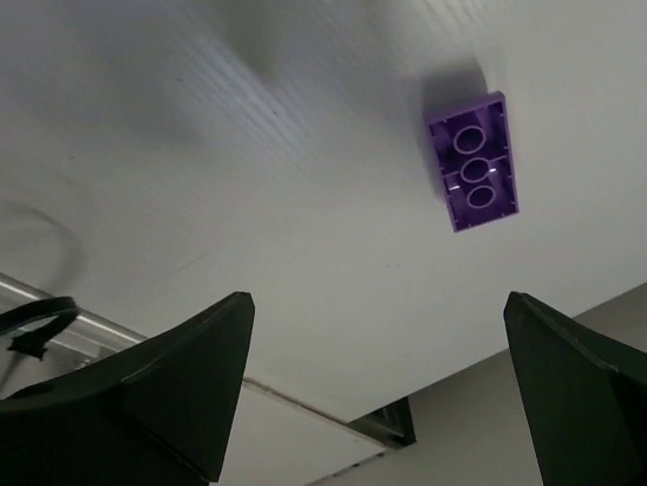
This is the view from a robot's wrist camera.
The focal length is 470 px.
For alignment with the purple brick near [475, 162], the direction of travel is right.
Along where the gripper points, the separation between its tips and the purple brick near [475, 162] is 6.9 cm.
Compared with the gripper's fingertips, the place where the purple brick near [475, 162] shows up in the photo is higher.
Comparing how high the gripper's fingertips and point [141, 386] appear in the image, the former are higher.
